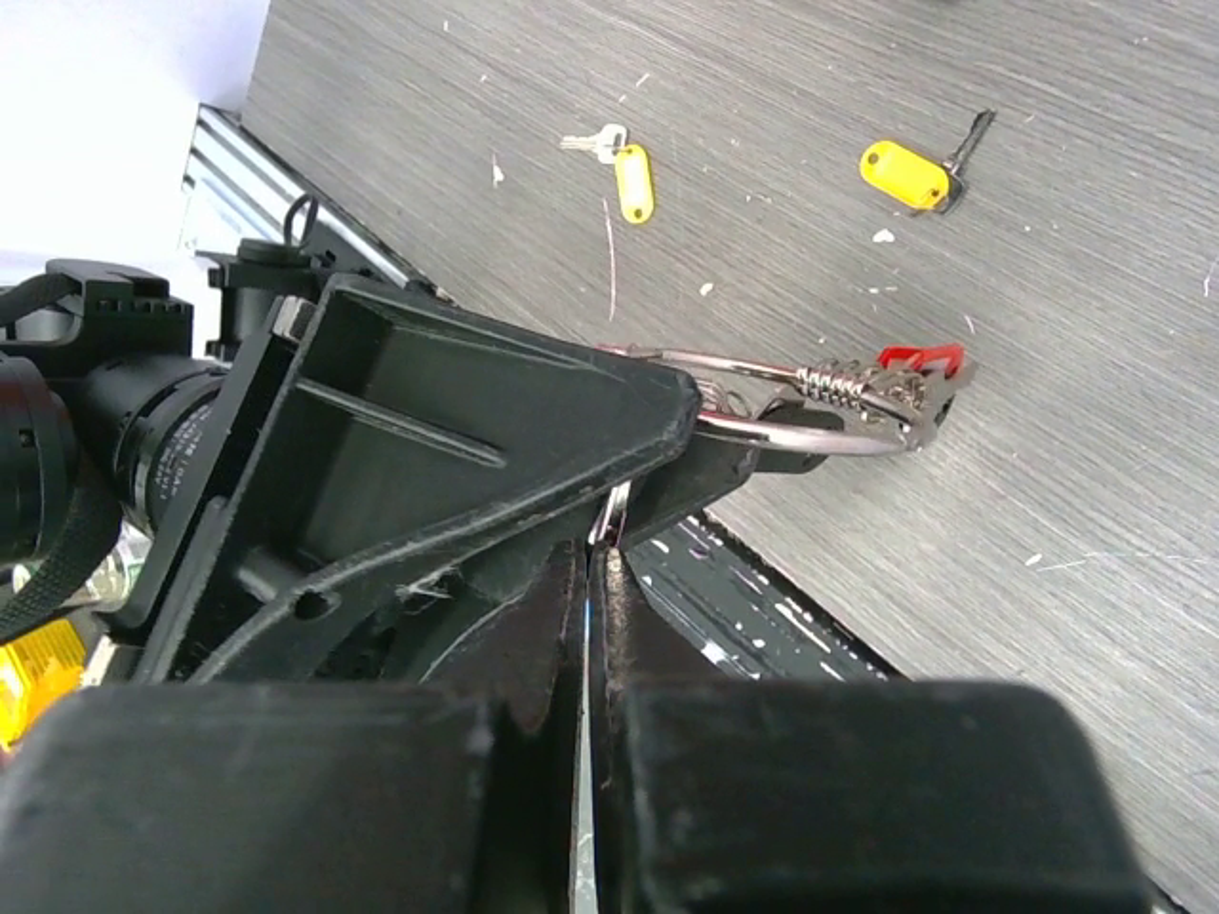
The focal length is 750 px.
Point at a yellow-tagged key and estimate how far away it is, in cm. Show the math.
Position in the image: (633, 166)
Endpoints: (629, 145), (640, 222)
Size in the image = √((640 − 629)² + (222 − 145)²) = 78 px
Physical size ≈ 4.9 cm
Depth = focal length × physical size ÷ size in the image = 750 × 4.9 ÷ 78 = 47.1 cm
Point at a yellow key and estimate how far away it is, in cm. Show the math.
Position in the image: (911, 179)
Endpoints: (863, 155), (947, 196)
Size in the image = √((947 − 863)² + (196 − 155)²) = 93 px
Physical size ≈ 5.0 cm
Depth = focal length × physical size ÷ size in the image = 750 × 5.0 ÷ 93 = 40.3 cm
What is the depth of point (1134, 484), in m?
0.350
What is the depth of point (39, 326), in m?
0.244
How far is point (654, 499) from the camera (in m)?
0.158
